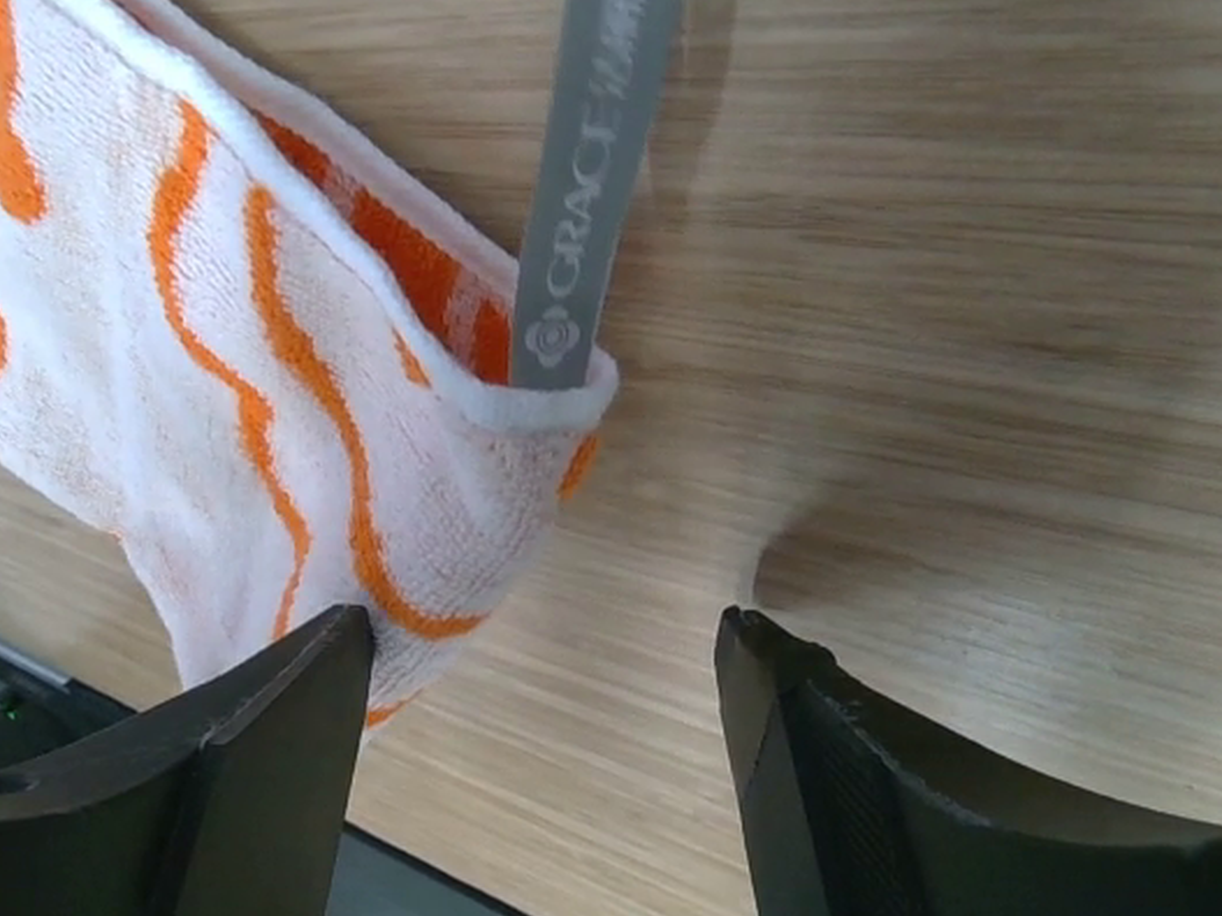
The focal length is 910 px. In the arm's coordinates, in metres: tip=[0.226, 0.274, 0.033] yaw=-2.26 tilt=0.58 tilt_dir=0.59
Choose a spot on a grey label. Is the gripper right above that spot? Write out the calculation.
Grey label: at (624, 5)
Spot straight below the gripper: (607, 549)
Offset right in the image: about 0.004 m
Offset up in the image: about 0.088 m
Image right, in the arm's axes = (cos(yaw), sin(yaw)) = (cos(-2.26), sin(-2.26)) = (-0.636, -0.772)
Image up, in the arm's axes = (-sin(yaw), cos(yaw)) = (0.772, -0.636)
Move = offset right * image right + offset up * image up = 0.004 * (-0.636, -0.772) + 0.088 * (0.772, -0.636) = (0.065, -0.059) m
Goal = tip + move = (0.226, 0.274) + (0.065, -0.059) = (0.291, 0.215) m
Length of the move = sqrt(0.065^2 + (-0.059)^2) = 0.088 m
Lined up (within 0.02 m)? 0.088 >= 0.02, so no
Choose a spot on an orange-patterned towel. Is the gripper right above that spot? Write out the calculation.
Orange-patterned towel: at (103, 240)
Spot straight below the gripper: (607, 549)
Offset right in the image: about -0.098 m
Offset up in the image: about 0.041 m
Image right, in the arm's axes = (cos(yaw), sin(yaw)) = (cos(-2.26), sin(-2.26)) = (-0.636, -0.772)
Image up, in the arm's axes = (-sin(yaw), cos(yaw)) = (0.772, -0.636)
Move = offset right * image right + offset up * image up = -0.098 * (-0.636, -0.772) + 0.041 * (0.772, -0.636) = (0.094, 0.050) m
Goal = tip + move = (0.226, 0.274) + (0.094, 0.050) = (0.320, 0.324) m
Length of the move = sqrt(0.094^2 + 0.050^2) = 0.106 m
Lined up (within 0.02 m)? 0.106 >= 0.02, so no
